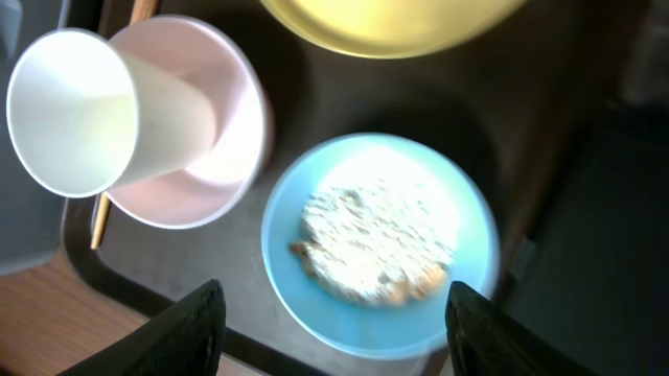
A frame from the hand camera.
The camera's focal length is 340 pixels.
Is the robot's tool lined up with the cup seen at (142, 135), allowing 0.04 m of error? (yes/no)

No

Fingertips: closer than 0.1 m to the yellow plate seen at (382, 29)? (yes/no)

No

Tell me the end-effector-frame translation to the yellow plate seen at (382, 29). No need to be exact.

3 cm right / 7 cm up / 15 cm forward

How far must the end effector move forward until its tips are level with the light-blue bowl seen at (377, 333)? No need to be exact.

About 7 cm

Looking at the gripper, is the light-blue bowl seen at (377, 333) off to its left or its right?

Right

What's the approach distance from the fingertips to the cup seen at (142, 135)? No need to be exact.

About 8 cm

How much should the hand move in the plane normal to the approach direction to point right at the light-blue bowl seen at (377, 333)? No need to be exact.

3 cm right / 9 cm down

